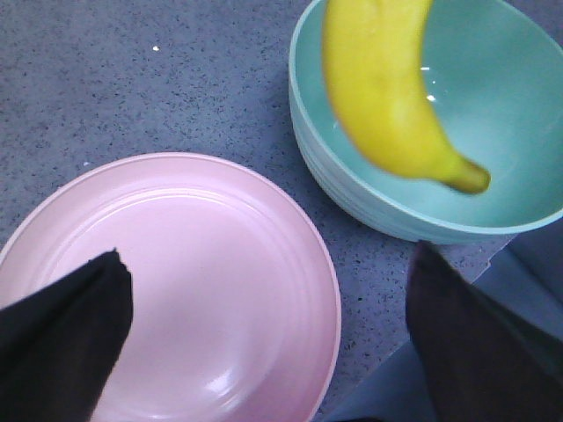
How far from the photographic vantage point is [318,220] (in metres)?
0.31

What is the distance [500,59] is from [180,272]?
0.910 ft

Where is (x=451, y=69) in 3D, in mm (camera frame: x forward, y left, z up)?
(349, -136, 98)

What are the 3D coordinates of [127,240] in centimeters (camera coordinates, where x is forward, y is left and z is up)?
(28.0, 10.0, -3.2)

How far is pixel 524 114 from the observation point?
0.32 m

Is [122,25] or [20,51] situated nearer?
[20,51]

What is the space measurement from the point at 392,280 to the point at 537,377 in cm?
24.3

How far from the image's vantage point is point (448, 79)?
353mm

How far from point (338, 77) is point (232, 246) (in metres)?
0.16

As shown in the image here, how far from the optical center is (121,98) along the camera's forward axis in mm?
335

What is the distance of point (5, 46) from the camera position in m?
0.34

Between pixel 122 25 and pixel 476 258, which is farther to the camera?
pixel 122 25

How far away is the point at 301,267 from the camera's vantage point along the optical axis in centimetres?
27.9

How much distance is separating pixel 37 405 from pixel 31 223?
0.22 metres

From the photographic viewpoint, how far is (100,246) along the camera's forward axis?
275 millimetres

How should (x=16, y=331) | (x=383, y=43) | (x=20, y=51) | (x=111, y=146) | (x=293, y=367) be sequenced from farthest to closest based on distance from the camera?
(x=20, y=51), (x=111, y=146), (x=293, y=367), (x=383, y=43), (x=16, y=331)

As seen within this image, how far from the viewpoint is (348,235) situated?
12.31 inches

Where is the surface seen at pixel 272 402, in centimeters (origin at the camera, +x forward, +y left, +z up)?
(24.5, 0.6, -11.9)

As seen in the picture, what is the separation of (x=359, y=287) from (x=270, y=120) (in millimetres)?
147

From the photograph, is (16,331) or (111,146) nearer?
(16,331)

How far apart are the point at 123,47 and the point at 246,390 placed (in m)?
0.28

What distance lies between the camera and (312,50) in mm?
285

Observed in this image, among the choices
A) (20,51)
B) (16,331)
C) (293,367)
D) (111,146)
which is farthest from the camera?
(20,51)
